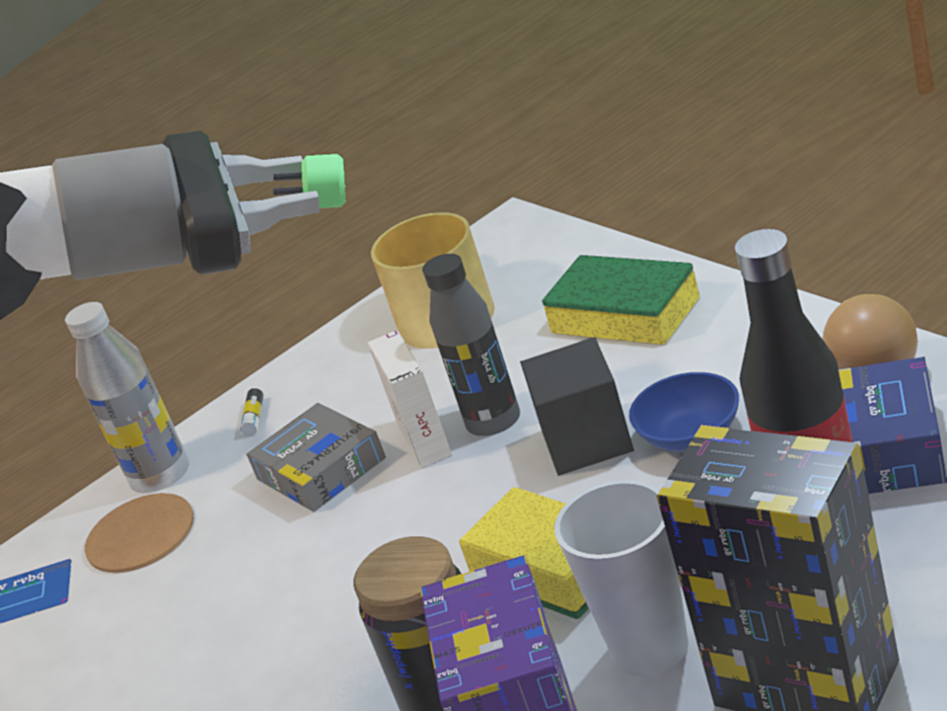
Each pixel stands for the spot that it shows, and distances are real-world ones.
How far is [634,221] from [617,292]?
147.2cm

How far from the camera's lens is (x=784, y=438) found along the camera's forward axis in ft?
3.128

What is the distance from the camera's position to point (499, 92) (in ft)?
11.094

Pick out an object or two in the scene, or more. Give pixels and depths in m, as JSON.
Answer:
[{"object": "box", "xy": [780, 571], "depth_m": 0.931}]

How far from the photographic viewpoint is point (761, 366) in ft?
3.377

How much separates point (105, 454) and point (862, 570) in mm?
1902

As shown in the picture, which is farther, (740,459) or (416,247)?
(416,247)

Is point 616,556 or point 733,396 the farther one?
point 733,396

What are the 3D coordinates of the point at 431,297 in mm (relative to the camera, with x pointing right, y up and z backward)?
(-31, 43, -1273)

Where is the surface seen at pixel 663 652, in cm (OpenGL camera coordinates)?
(11.6, -18.1, -105.8)

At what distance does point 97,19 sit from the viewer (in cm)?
439.7

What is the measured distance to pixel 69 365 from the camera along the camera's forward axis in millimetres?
2950

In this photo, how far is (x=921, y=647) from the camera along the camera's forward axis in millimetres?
1027

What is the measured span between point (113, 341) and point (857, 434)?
0.565 m

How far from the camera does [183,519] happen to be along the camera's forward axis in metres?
1.334

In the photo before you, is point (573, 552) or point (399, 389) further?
point (399, 389)

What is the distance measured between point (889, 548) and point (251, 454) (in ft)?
1.639

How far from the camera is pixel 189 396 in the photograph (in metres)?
2.760
